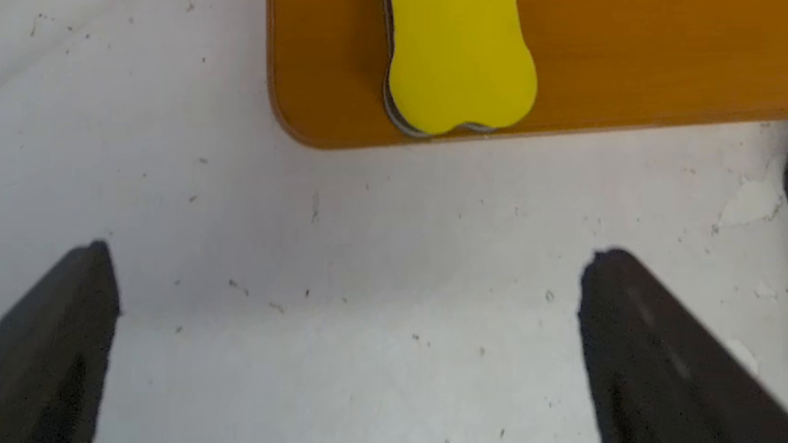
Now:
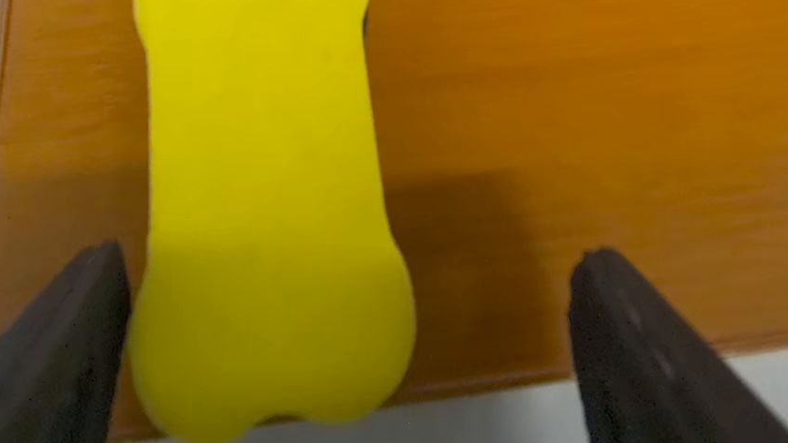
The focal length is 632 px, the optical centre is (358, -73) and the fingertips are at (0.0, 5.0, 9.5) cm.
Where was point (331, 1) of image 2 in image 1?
out of view
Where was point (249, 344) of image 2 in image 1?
[452, 88]
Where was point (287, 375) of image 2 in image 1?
[471, 103]
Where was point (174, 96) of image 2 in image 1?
out of view
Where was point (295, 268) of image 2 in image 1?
[474, 54]
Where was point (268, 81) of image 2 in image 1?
out of view
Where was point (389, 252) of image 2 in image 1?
[524, 50]
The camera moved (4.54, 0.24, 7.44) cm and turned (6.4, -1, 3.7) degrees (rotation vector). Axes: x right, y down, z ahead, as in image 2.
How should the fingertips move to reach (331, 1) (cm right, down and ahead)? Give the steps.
Same point in image 1: out of view, so can't triangulate
Depth ~ 10.8 cm
Right of the camera = (x - centre x) * depth / focal length = (331 - 358) * 10.8 / 632 = -0.5 cm
Down from the camera = (y - centre y) * depth / focal length = (1 - (-73)) * 10.8 / 632 = 1.3 cm
Offset = (right, down, depth) - fingertips = (-0.5, 1.3, 10.8) - (0.0, 5.0, 9.5) = (-0.5, -3.7, 1.3) cm
If I closed now, would that point be between the fingertips? no
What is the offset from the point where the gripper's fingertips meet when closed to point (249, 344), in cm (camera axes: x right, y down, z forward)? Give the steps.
Same point in image 1: (452, 88)
Lens distortion: small
Corrected for the turn = (452, 88) rotated by (-6.4, 1, -3.7) degrees = (480, 159)
Shift in x = 480 - 249 = 231 px
Pixels from centre = 480 - 358 = 122 px
Depth = (focal length * move right - pixels from centre * move ahead) / shift = (632 * 4.54 - 122 * 7.44) / 231 = (2869.28 - 907.68) / 231 = 1961.6 / 231 = 8.5 cm
Right of the camera ~ -1.5 cm
Down from the camera ~ 5.2 cm
Offset = (right, down, depth) - fingertips = (-1.5, 5.2, 8.5) - (0.0, 5.0, 9.5) = (-1.5, 0.2, -1.0) cm
If I closed now, would that point be between the fingertips? yes
